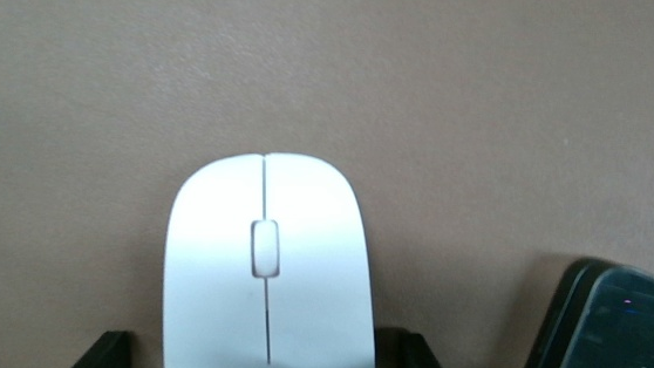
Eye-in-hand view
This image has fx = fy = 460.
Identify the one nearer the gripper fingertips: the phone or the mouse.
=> The mouse.
